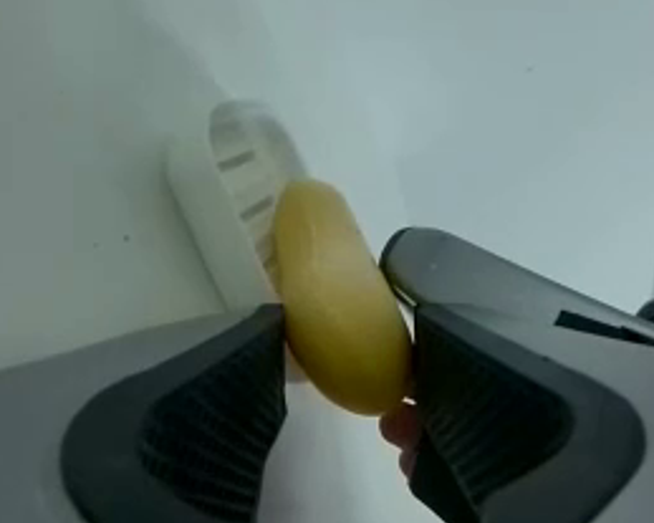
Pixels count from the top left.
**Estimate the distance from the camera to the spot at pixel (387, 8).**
The z-distance from the camera to the spot at pixel (387, 8) is 460 mm.

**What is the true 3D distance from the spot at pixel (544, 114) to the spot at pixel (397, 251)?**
The spot at pixel (397, 251) lies at a distance from the spot at pixel (544, 114) of about 644 mm.

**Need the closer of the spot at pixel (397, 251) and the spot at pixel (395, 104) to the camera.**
Between the spot at pixel (397, 251) and the spot at pixel (395, 104), the lens is nearest to the spot at pixel (397, 251).

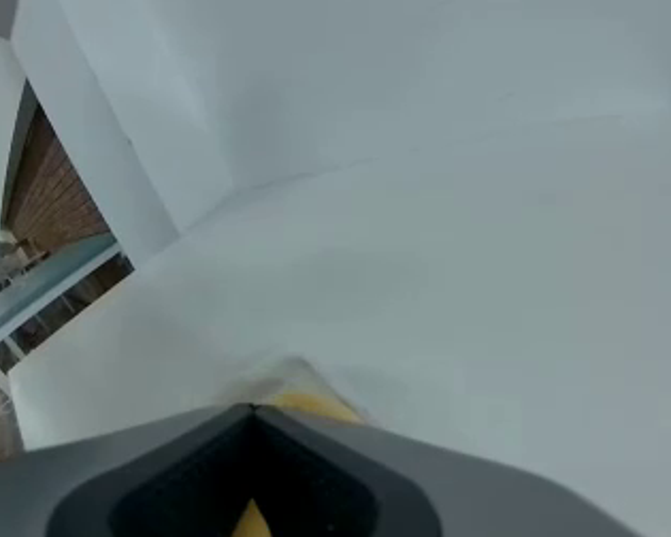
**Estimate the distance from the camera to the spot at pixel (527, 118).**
The z-distance from the camera to the spot at pixel (527, 118) is 403 mm.

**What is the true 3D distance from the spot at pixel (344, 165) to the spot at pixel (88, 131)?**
The spot at pixel (88, 131) lies at a distance from the spot at pixel (344, 165) of about 567 mm.

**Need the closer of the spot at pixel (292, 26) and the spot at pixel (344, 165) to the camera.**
Between the spot at pixel (292, 26) and the spot at pixel (344, 165), the lens is nearest to the spot at pixel (292, 26).

